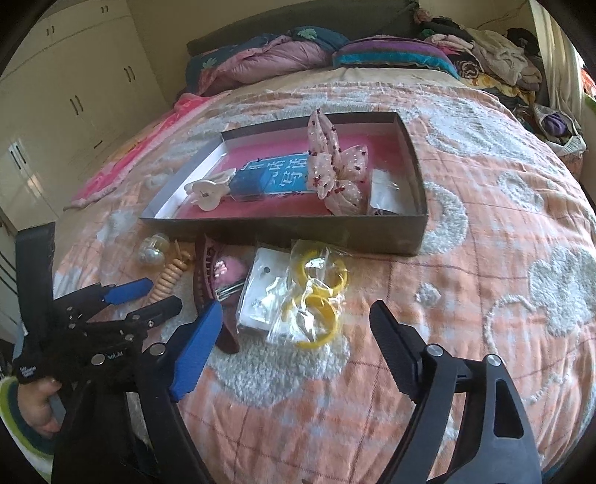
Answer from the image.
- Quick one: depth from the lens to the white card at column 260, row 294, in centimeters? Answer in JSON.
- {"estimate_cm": 16}
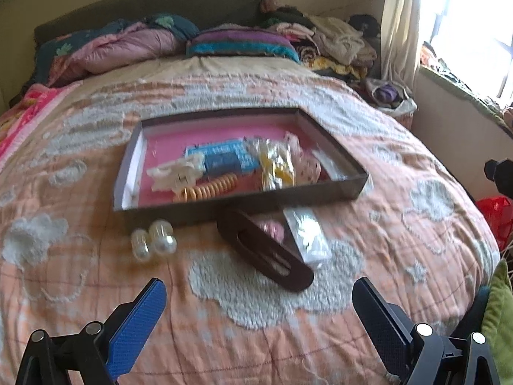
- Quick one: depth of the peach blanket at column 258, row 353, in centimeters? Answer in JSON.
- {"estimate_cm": 16}
